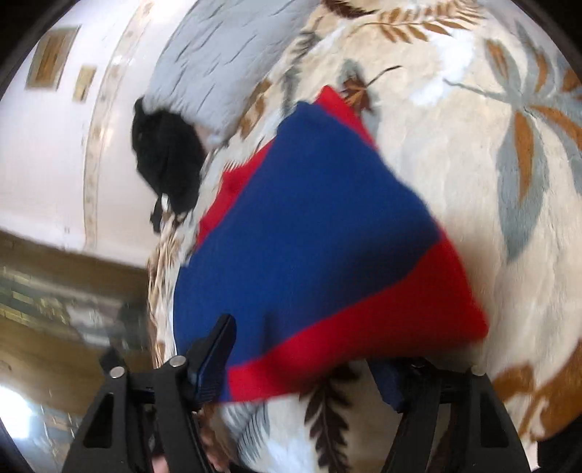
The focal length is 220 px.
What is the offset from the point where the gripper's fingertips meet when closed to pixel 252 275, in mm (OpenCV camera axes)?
(-38, -19, 62)

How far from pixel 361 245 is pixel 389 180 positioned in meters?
0.040

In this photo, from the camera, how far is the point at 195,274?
31.7cm

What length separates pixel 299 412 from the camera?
0.441 ft

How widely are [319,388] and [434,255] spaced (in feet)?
0.351

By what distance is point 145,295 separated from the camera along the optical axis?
47.36 inches

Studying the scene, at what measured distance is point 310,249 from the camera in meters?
0.143

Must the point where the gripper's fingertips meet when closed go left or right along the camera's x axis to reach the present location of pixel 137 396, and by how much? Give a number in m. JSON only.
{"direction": "left", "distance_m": 0.063}

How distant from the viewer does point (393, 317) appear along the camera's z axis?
0.295 feet

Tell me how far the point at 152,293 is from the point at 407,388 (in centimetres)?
96.1

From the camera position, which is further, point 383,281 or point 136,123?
point 136,123

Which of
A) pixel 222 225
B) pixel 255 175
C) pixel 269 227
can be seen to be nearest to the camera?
pixel 269 227

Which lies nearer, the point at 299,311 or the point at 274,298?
the point at 299,311

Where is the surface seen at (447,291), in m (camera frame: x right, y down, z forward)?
(0.063, 0.015, 0.076)

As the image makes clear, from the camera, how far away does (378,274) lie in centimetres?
10.3

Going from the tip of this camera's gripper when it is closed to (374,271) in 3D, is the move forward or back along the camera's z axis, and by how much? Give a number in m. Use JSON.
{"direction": "back", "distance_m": 0.024}

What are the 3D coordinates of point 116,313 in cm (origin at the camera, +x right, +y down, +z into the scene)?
(-107.7, 34.6, 100.1)

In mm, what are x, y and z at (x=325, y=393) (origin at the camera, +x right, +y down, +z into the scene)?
(19, 88, 123)

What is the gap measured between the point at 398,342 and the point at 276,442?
0.152 metres

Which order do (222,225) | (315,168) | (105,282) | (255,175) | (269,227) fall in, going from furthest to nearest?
(105,282) → (222,225) → (255,175) → (269,227) → (315,168)

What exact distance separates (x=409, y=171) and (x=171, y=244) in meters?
0.714

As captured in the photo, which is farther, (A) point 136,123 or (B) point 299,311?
(A) point 136,123

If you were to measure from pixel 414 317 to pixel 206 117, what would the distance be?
490 millimetres

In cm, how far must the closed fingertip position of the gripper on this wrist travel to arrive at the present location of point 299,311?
0.7

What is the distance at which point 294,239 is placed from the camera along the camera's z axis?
15.8 cm

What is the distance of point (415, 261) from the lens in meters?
0.091

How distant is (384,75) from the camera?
5.40 inches
